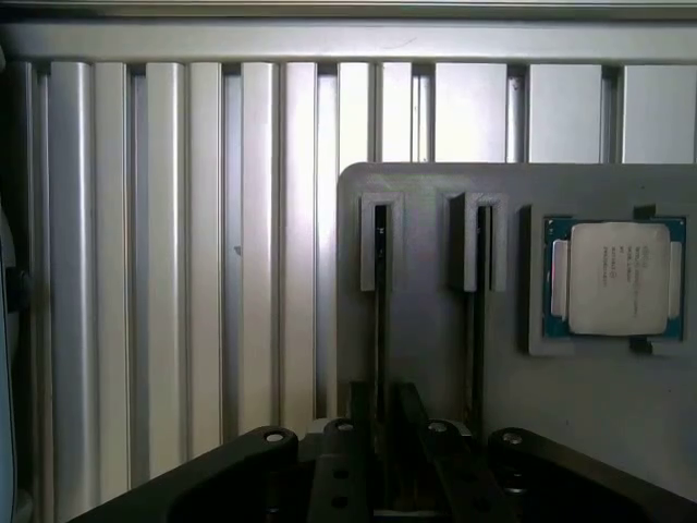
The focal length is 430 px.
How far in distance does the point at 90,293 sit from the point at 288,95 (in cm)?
12.0

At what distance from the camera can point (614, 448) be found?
17.4 centimetres

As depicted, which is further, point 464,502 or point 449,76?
point 449,76

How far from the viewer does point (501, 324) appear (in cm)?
17.2

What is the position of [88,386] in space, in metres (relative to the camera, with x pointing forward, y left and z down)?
(0.184, 0.112, 0.052)

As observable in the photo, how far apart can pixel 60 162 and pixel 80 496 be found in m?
0.14

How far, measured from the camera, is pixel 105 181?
18.3 centimetres

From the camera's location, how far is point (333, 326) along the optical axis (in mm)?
184

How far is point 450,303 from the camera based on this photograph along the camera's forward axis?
0.17m

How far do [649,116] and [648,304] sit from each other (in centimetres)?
8.1

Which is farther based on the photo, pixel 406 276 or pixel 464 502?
pixel 406 276

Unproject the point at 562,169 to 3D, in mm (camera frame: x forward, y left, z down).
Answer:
(171, -86, -39)

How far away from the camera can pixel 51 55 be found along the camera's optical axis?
180 millimetres

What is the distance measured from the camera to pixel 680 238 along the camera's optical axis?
16.0 cm

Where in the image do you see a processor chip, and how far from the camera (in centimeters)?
(615,278), 15.8 centimeters

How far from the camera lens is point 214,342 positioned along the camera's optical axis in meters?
0.18

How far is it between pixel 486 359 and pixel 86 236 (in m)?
0.17

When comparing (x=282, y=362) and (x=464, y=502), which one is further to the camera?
(x=282, y=362)

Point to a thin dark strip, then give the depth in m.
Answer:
(380, 295), 0.162 m
